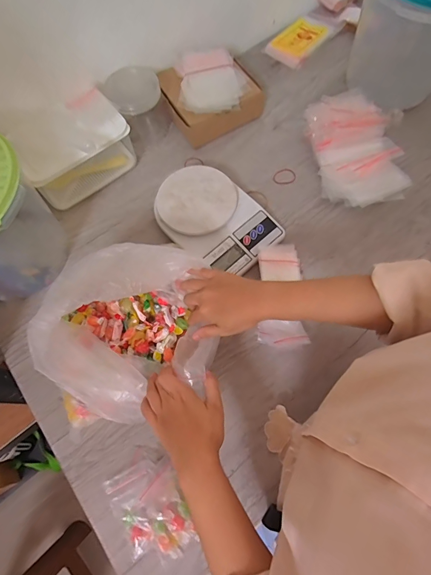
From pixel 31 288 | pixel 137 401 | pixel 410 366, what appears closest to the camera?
pixel 410 366

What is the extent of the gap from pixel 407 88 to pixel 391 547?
0.91m

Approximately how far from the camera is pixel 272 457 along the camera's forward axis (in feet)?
1.46

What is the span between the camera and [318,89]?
683 mm

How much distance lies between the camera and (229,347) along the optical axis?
503 millimetres

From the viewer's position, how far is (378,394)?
0.869 ft

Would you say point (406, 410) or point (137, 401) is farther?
point (137, 401)

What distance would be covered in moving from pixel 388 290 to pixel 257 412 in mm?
251

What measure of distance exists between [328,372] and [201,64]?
1.928 feet

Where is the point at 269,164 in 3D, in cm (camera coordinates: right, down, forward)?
(10.0, -22.8, 61.8)

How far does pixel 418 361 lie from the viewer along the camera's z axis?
26.2 cm

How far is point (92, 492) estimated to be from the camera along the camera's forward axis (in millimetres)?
442

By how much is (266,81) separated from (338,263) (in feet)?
1.44

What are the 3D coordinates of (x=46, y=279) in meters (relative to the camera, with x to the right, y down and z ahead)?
(-0.283, -0.013, 0.556)

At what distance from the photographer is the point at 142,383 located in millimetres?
438

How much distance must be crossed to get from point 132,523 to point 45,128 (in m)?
0.61

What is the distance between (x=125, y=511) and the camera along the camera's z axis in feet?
1.38

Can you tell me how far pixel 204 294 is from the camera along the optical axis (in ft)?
1.36

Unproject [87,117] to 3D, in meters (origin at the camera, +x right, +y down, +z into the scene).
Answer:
(-0.215, -0.286, 0.559)

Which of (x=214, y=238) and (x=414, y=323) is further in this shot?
(x=214, y=238)

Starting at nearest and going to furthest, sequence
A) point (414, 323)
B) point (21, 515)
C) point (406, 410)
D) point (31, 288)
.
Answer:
point (406, 410), point (414, 323), point (31, 288), point (21, 515)

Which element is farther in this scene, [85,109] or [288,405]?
[85,109]

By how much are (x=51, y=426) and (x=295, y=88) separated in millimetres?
760
